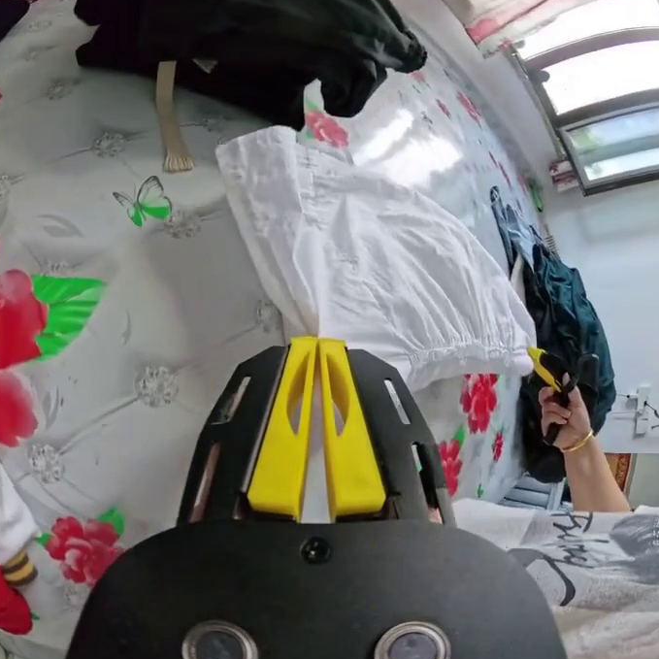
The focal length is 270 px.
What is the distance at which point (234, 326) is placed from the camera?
286 mm

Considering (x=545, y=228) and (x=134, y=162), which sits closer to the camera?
(x=134, y=162)

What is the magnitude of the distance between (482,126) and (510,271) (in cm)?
110.8

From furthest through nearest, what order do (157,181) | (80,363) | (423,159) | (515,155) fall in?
(515,155), (423,159), (157,181), (80,363)

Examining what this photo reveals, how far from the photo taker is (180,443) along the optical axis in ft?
0.766

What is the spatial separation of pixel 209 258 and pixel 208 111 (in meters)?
0.231

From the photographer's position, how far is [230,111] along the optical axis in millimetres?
308

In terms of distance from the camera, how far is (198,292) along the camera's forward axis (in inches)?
10.45

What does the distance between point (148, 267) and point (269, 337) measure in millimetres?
153

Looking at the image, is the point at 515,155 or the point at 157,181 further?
the point at 515,155

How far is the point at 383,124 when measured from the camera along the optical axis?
547 millimetres

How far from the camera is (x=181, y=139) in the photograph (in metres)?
0.263

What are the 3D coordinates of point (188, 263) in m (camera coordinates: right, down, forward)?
(-0.148, -0.071, 0.262)

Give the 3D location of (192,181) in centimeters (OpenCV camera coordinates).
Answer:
(-15.9, -17.4, 27.0)

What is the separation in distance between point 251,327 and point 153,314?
0.107 metres

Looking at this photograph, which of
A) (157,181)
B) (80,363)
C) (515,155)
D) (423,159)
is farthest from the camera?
(515,155)

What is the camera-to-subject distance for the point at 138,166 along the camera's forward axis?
230 mm

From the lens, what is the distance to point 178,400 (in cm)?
23.9

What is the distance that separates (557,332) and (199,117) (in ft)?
4.207

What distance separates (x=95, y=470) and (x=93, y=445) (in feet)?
0.080

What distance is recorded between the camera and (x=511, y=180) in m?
1.432

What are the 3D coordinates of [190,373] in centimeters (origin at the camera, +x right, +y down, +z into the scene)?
(-13.9, 4.3, 25.1)
